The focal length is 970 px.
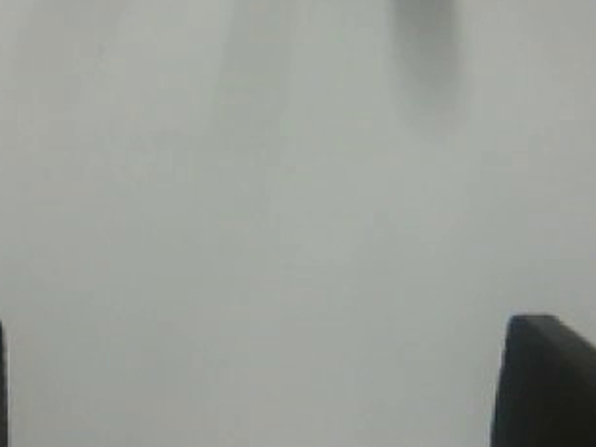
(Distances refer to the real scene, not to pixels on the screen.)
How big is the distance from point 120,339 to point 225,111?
12.2 centimetres

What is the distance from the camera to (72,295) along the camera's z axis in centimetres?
38.5

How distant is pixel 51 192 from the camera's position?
1.352ft

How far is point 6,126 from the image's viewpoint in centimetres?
43.1

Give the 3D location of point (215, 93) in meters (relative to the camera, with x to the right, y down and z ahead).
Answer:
(-0.038, -0.061, 0.448)

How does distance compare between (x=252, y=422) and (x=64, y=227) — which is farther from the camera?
(x=64, y=227)

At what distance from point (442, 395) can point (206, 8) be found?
226 millimetres

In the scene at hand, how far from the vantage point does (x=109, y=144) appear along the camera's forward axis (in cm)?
42.8

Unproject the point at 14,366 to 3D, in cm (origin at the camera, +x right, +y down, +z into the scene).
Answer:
(-3.1, 1.6, 10.7)

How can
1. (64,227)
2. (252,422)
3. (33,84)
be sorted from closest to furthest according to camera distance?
(252,422), (64,227), (33,84)

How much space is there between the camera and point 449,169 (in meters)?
0.429

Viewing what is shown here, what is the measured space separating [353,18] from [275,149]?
0.093m

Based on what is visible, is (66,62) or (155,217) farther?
(66,62)

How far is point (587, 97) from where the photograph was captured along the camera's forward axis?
1.498ft

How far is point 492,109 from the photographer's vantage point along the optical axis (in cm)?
44.9

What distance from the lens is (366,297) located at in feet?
1.286

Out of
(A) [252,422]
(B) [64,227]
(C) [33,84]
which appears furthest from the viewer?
(C) [33,84]

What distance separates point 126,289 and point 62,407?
53 millimetres

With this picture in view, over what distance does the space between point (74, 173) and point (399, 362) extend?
16.0cm

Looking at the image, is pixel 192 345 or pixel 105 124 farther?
pixel 105 124

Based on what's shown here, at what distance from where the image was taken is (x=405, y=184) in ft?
1.389

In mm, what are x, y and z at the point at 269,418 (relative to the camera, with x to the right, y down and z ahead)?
(-11, 71, 362)

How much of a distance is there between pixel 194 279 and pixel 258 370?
47 mm
